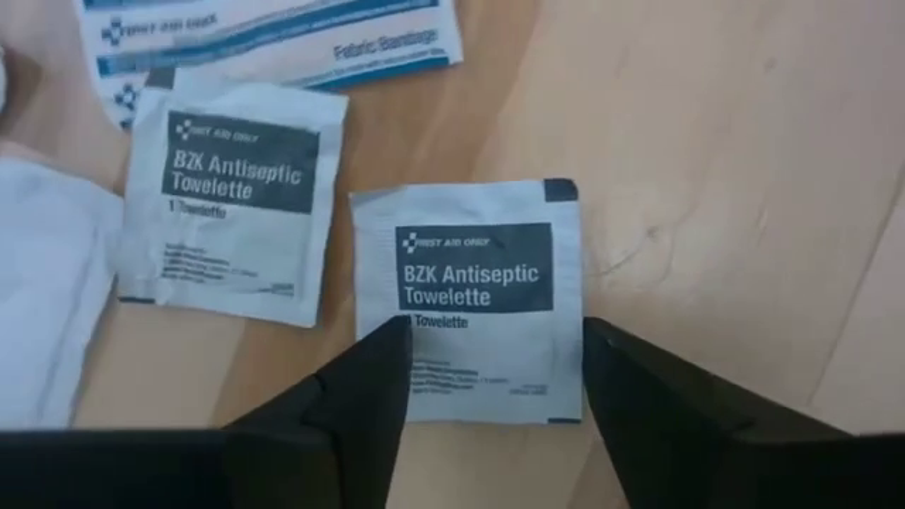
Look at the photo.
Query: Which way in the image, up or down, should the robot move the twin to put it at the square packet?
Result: Down
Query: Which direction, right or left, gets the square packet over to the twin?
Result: Left
